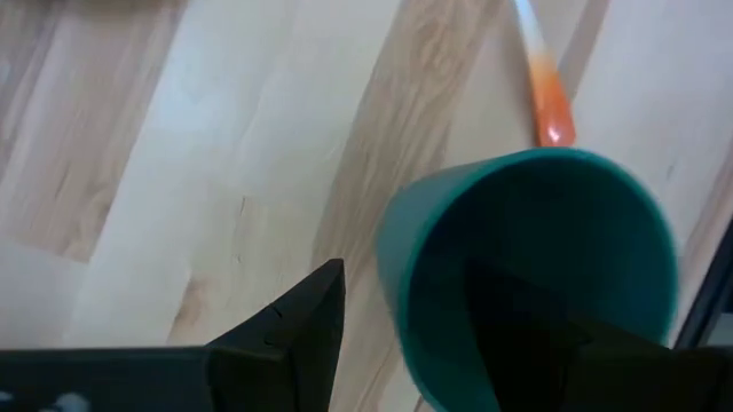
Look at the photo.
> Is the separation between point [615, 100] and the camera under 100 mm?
no
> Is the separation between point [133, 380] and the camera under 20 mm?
no
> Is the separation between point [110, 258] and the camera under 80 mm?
no
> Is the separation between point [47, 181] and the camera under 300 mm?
yes
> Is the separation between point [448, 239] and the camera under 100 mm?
no
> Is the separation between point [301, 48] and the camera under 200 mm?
yes
